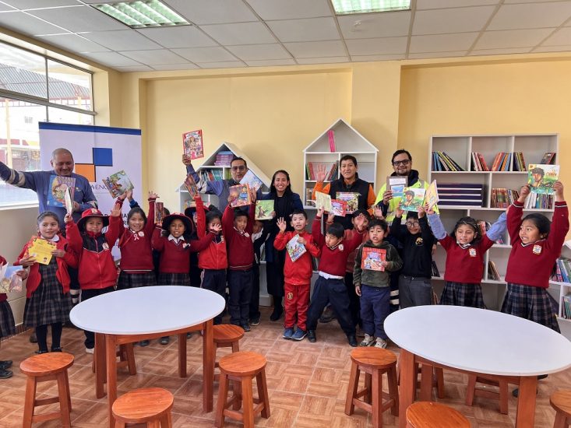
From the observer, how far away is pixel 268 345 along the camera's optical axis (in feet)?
12.1

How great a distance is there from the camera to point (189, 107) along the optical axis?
5.81m

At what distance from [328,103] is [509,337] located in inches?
156

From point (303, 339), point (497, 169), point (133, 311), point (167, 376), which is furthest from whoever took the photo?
point (497, 169)

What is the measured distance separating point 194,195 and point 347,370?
2111 millimetres

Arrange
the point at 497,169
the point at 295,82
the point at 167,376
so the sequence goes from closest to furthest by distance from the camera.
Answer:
the point at 167,376
the point at 497,169
the point at 295,82

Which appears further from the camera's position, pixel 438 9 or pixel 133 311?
pixel 438 9

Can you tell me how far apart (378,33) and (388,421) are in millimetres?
3557

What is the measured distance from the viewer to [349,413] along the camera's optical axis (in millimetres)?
2574

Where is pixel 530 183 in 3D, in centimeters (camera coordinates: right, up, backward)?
(184, 23, -292)

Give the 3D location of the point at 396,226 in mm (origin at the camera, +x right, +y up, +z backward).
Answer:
(1046, -121, -3645)

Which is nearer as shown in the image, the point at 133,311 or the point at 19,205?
the point at 133,311

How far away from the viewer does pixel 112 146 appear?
4.49 metres

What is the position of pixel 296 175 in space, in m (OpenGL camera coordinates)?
(0.15, 0.55, -5.51)

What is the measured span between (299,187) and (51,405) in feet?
12.4

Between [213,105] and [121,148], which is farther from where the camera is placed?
[213,105]

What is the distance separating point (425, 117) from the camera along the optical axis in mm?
5051

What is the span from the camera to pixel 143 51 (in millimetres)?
4773

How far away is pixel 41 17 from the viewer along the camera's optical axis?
3.79 metres

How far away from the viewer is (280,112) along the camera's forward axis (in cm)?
548

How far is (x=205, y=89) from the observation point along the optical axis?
5723 mm

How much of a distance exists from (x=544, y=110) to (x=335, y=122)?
8.31 feet

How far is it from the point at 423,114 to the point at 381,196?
2043 mm
